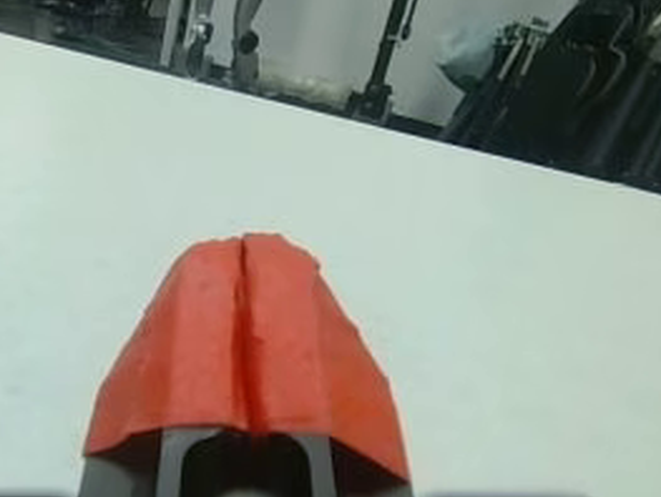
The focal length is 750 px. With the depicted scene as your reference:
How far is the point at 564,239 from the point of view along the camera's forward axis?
517mm

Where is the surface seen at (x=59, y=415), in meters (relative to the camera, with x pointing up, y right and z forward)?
(-0.054, -0.088, 0.231)

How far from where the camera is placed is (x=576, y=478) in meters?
0.280

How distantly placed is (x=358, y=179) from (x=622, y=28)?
138.6 centimetres

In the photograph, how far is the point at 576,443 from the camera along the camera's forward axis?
0.986ft

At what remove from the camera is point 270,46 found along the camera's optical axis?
3.057m

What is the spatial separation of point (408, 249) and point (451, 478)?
0.191 m

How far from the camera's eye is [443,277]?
0.413 meters

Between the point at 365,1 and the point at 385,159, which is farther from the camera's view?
the point at 365,1

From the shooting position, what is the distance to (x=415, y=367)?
12.58 inches

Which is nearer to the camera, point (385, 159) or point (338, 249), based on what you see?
point (338, 249)

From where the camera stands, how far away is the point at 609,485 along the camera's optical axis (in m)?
0.283

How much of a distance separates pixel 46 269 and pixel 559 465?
21.9cm

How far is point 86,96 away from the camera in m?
0.535

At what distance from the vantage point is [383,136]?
2.082 ft

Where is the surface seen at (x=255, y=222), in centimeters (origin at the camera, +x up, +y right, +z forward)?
(1.4, -4.2, 41.2)

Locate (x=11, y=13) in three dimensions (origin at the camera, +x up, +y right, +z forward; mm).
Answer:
(969, -1315, 3060)

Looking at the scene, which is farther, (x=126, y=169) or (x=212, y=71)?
(x=212, y=71)

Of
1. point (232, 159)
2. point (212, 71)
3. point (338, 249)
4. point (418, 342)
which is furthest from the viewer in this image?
point (212, 71)

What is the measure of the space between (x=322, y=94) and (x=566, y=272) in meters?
2.675

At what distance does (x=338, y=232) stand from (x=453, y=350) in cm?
11.6

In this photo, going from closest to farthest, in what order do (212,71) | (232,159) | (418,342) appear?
(418,342) → (232,159) → (212,71)

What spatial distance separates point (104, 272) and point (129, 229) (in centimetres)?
4.8
